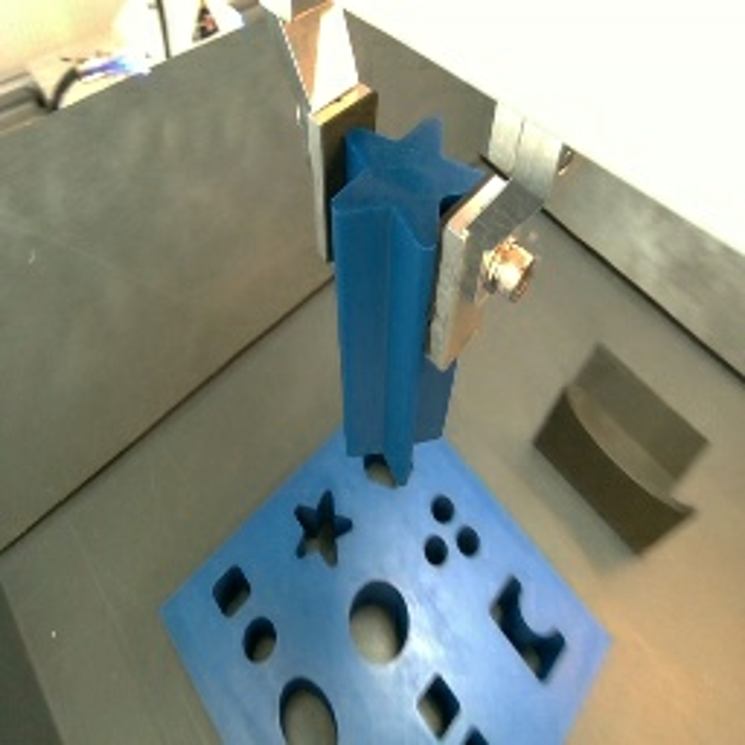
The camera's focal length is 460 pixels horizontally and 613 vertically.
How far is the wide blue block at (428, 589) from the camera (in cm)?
33.3
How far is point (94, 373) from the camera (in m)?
0.388
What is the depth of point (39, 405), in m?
0.367
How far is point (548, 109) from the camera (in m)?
0.072
